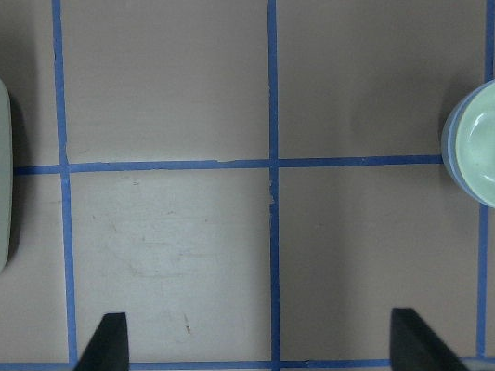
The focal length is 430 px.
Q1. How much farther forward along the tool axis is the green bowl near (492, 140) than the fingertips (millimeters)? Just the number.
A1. 324

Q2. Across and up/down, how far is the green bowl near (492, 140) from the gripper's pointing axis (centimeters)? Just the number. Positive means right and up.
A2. [+28.3, +4.9]

